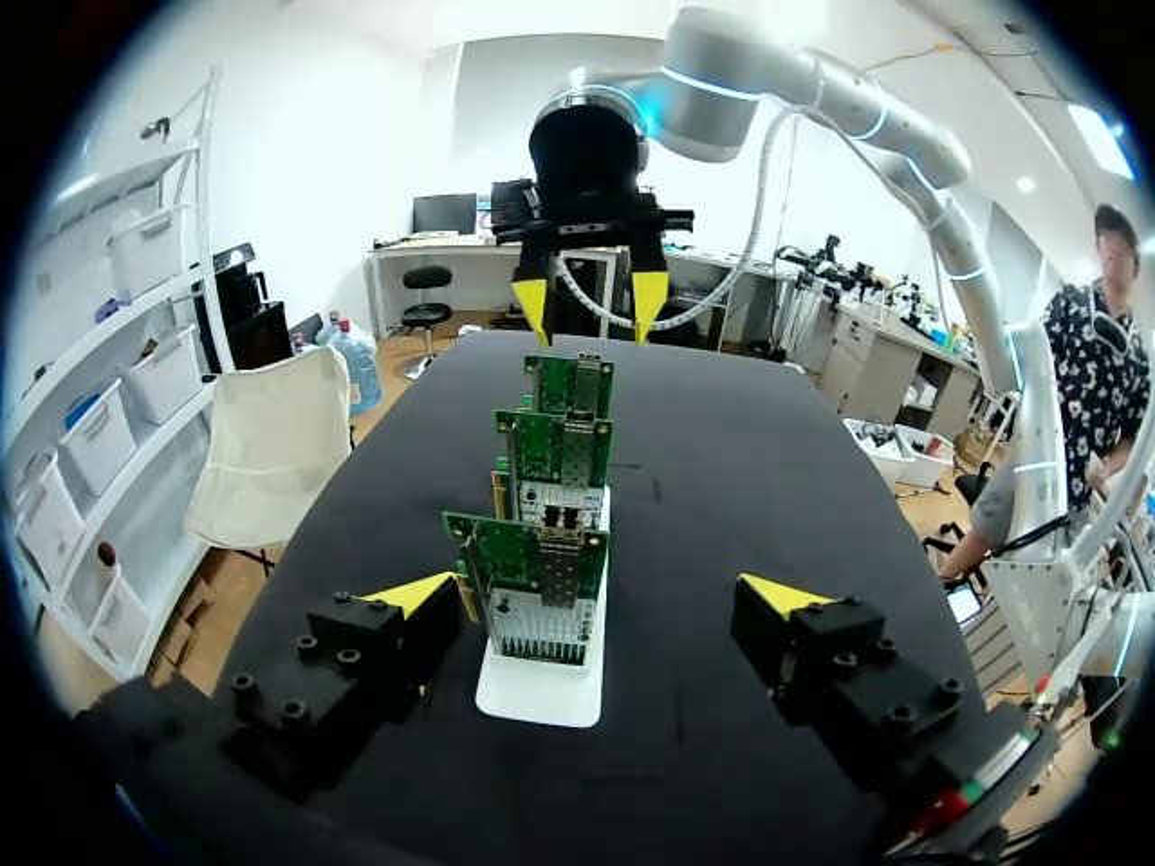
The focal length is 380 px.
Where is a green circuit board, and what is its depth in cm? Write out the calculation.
Location: (567, 383)
Edge pixels: (533, 381), (610, 387)
Apparent size = √((610 − 533)² + (387 − 381)²) = 77 px
Real size ≈ 5.6 cm
Distance = focal length × real size / apparent size = 380 × 5.6 / 77 = 27.6 cm
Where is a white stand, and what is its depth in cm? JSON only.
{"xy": [544, 693], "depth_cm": 20.6}
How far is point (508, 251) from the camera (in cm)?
219.3
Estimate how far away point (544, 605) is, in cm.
16.1
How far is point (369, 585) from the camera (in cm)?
25.2
